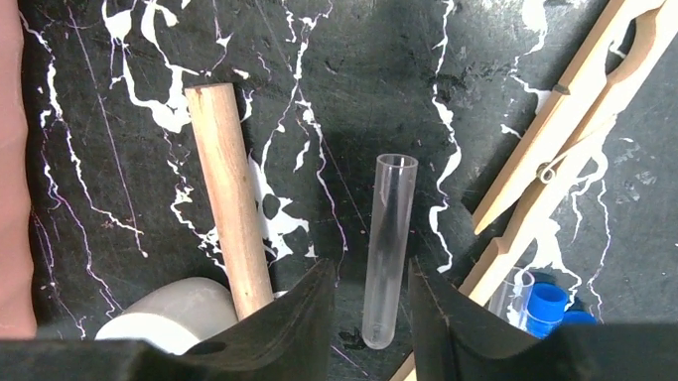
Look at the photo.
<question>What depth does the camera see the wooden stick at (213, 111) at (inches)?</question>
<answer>5.1 inches.</answer>
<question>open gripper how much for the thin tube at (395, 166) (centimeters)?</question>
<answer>1.2 centimeters.</answer>
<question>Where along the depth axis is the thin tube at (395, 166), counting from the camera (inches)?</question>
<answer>5.1 inches.</answer>
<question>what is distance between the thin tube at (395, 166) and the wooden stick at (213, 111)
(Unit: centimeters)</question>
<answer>5.7 centimeters.</answer>
